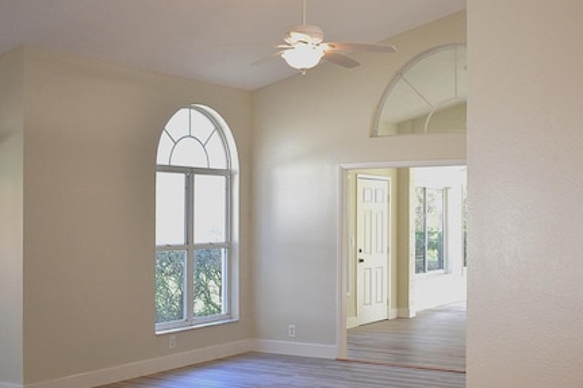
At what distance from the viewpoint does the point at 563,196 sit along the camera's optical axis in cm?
208

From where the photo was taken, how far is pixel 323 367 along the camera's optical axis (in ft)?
23.8

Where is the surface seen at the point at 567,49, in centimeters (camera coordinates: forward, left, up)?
(210, -83, 43)

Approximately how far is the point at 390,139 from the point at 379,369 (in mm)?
2376

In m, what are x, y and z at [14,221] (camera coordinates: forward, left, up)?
(6.01, 2.28, -0.23)

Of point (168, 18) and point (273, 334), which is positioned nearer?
point (168, 18)

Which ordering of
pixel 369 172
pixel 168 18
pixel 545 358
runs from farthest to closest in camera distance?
pixel 369 172 → pixel 168 18 → pixel 545 358

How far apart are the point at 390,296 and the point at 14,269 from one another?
6.19 m

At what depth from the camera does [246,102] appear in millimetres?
8381

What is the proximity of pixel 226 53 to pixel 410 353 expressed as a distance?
3829 mm

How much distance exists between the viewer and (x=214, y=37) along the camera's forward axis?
6.54 m

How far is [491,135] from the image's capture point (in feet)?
7.71

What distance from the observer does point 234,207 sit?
8219 mm

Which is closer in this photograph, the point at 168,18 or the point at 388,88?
the point at 168,18

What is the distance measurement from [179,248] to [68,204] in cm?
150

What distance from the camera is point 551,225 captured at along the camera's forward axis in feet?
6.92

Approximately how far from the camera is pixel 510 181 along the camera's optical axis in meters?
2.27

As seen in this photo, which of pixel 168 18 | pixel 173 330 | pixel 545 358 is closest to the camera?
pixel 545 358

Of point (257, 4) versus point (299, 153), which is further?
point (299, 153)

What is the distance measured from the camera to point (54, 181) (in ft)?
20.5

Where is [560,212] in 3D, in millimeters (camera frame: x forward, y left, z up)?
(2080, -803, -56)

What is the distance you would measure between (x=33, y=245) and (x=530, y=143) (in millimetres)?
4841

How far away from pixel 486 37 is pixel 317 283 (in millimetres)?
5677
